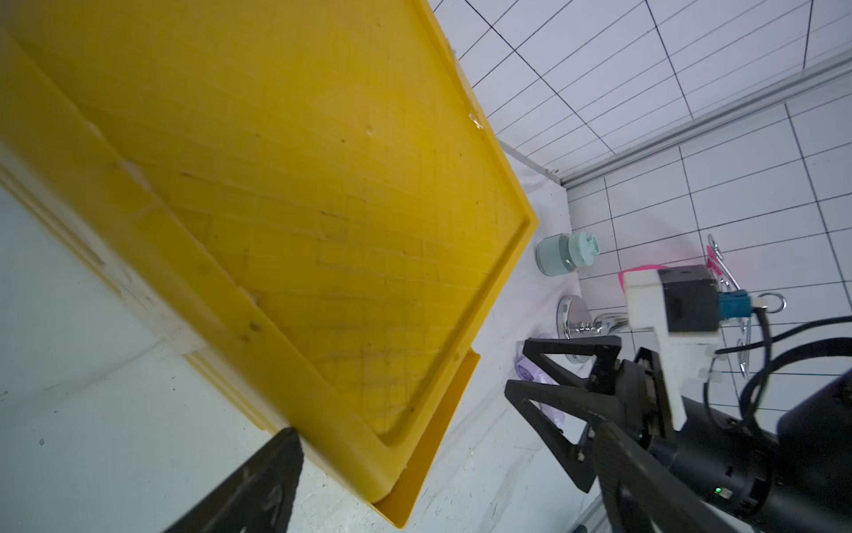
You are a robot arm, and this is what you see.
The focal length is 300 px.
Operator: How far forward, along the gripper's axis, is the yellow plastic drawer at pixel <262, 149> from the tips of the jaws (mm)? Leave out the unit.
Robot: 47
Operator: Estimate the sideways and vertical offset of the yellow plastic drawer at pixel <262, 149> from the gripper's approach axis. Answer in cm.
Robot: 6.1 to the left / 7.6 up
